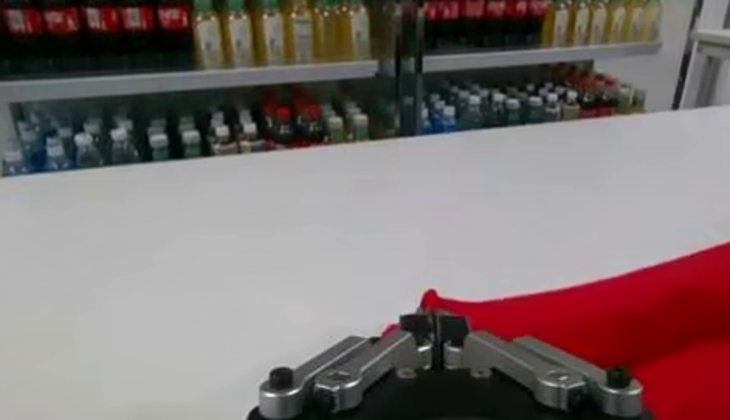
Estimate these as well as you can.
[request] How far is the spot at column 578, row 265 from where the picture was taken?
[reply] 34.5 cm
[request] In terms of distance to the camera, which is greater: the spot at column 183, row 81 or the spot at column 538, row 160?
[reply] The spot at column 183, row 81
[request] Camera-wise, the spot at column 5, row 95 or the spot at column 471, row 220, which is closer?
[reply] The spot at column 471, row 220
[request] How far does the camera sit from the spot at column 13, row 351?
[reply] 28.2 cm
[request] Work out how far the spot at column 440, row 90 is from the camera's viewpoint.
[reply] 161.9 cm
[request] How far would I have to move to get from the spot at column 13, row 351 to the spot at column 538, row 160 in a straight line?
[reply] 44.5 cm
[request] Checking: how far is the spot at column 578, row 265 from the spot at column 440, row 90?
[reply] 134.5 cm
